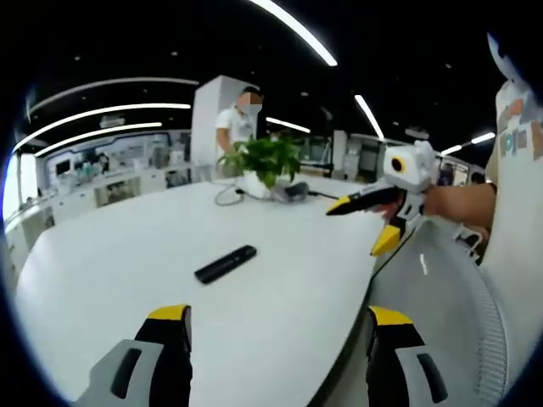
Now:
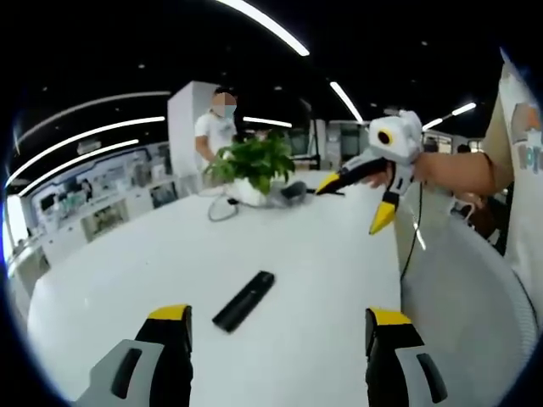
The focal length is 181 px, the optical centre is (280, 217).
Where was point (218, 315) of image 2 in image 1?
[201, 269]
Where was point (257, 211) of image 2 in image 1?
[260, 202]
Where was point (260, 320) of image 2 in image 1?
[235, 281]
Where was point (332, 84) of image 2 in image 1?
[356, 97]
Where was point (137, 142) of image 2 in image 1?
[160, 125]
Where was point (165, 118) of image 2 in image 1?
[190, 106]
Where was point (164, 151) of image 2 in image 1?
[185, 138]
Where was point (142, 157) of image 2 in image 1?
[163, 140]
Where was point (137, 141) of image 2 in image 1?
[161, 124]
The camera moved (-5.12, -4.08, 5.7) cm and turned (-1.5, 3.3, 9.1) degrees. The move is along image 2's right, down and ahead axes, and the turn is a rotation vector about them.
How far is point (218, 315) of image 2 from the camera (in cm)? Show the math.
Same point in image 1: (201, 269)
Lens distortion: too large to triangulate
Depth by eye ≈ 25.3 cm
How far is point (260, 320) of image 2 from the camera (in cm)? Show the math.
Same point in image 1: (235, 281)
Lens distortion: too large to triangulate
Depth by eye ≈ 25.2 cm
